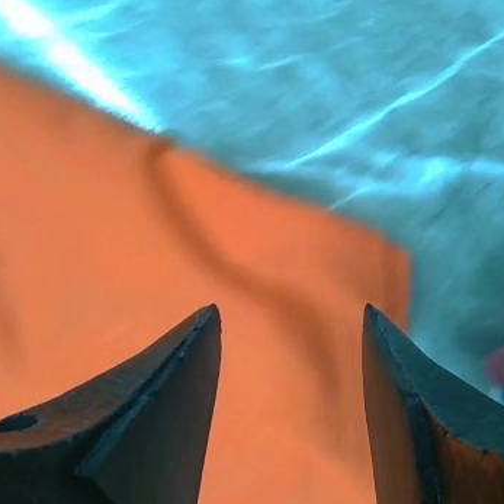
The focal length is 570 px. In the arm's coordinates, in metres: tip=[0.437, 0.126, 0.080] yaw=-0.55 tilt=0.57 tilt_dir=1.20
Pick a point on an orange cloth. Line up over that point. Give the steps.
Orange cloth: pixel (22, 237)
Spot straight below the gripper: (315, 247)
Offset right in the image ≈ -0.117 m
Offset up in the image ≈ -0.001 m
Image right, in the arm's axes = (cos(yaw), sin(yaw)) = (cos(-0.55), sin(-0.55)) = (0.853, -0.523)
Image up, in the arm's axes = (-sin(yaw), cos(yaw)) = (0.523, 0.853)
Move = offset right × image right + offset up × image up = -0.117 × (0.853, -0.523) + (-0.001) × (0.523, 0.853) = (-0.100, 0.060) m
New position = tip + move = (0.437, 0.126) + (-0.100, 0.060) = (0.337, 0.186) m
Distance to move = √((-0.100)² + 0.060²) = 0.117 m
Lined up to begin with (within 0.02 m)? 0.117 ≥ 0.02, so no
